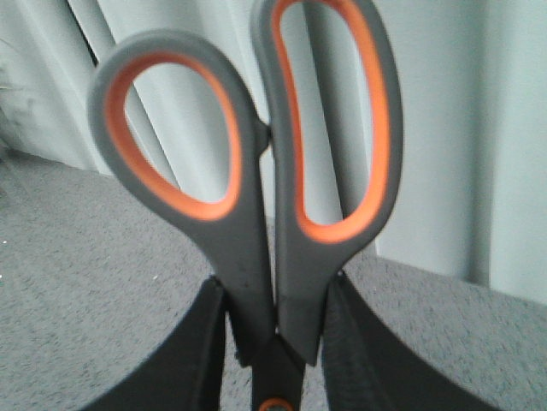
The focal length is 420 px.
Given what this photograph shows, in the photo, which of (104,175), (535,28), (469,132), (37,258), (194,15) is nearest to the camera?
(535,28)

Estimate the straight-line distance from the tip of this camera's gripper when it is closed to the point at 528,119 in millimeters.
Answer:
288

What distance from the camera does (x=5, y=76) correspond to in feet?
2.362

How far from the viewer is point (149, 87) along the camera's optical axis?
515 mm

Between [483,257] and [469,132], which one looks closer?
[469,132]

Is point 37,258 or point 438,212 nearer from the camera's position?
point 438,212

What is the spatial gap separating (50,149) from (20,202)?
12.9cm

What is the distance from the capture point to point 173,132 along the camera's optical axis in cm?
54.9

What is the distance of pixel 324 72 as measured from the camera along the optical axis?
0.417 metres

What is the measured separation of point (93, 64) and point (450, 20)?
1.531ft

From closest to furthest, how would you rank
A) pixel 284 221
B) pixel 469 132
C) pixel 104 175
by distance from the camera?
pixel 284 221, pixel 469 132, pixel 104 175

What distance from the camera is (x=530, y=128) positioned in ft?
1.044

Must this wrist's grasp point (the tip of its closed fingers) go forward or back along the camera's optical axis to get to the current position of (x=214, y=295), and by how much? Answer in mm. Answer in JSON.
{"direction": "back", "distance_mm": 17}

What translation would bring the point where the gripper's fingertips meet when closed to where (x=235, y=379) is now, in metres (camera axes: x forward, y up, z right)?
(0.269, -0.136, -0.039)

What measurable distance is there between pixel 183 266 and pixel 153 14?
11.36 inches

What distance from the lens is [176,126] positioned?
536 mm

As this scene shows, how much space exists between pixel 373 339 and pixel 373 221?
39 millimetres

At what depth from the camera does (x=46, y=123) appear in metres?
0.752

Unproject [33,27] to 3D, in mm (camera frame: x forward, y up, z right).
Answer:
(586, 234, -338)

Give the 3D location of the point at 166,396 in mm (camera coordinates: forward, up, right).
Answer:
(64, -30, -17)

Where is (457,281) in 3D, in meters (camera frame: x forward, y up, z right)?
(0.421, -0.084, 0.181)

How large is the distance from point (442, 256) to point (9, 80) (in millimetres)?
740

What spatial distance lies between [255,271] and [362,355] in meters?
0.036

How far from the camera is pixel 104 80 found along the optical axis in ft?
0.305

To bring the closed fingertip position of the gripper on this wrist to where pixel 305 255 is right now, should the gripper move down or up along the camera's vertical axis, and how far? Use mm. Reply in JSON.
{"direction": "up", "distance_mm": 17}

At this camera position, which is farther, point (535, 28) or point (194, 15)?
point (194, 15)

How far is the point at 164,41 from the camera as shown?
0.090 m
